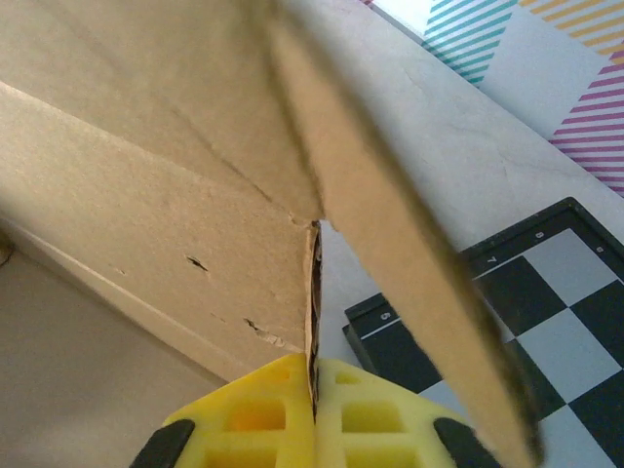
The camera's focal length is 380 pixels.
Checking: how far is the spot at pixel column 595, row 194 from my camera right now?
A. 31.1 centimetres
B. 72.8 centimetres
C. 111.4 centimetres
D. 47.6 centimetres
A.
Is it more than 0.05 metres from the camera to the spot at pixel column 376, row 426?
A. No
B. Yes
B.
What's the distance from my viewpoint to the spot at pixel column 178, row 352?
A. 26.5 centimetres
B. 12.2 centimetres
A.
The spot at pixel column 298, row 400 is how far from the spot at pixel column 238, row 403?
1.1 centimetres
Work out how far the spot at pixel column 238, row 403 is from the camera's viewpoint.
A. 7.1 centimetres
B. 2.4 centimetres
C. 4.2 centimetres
A.
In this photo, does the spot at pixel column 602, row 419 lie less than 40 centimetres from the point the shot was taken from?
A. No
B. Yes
B.
